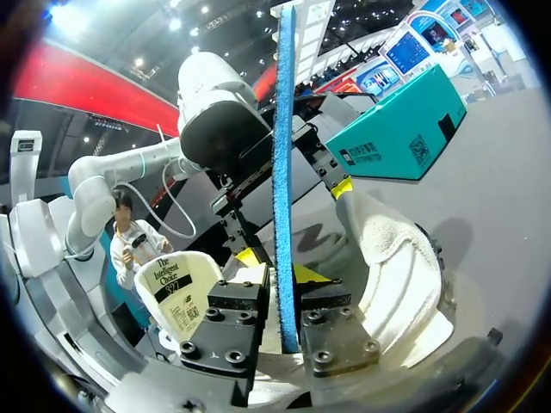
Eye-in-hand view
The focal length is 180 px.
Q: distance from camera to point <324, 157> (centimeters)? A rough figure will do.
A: It's roughly 15 centimeters from the lens.
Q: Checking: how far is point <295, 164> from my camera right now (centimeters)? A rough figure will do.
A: Its depth is about 245 centimeters.
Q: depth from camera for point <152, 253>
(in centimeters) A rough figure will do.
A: Its depth is about 107 centimeters.
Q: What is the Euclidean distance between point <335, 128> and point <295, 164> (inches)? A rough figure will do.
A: My estimate is 32 inches.
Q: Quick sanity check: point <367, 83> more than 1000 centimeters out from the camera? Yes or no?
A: no
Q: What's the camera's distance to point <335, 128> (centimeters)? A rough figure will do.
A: Close to 243 centimeters.
